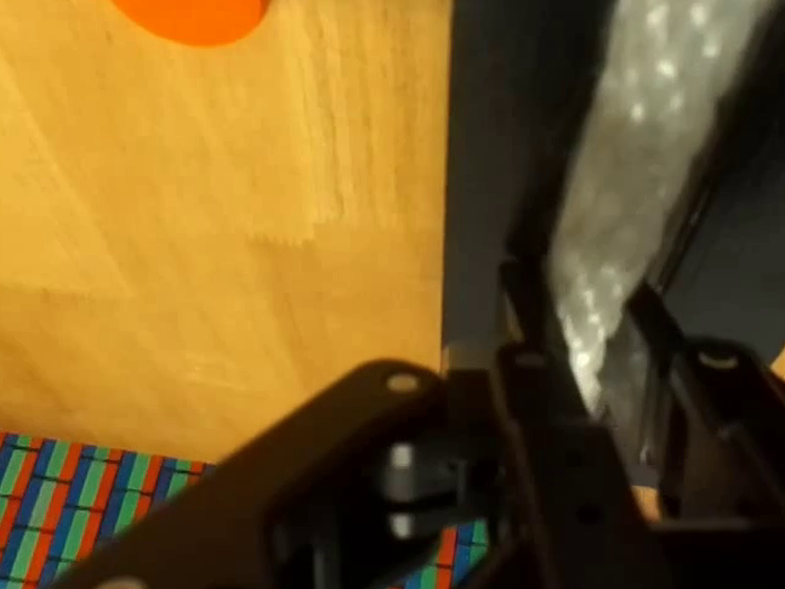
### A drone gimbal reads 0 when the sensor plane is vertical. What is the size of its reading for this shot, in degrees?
27°

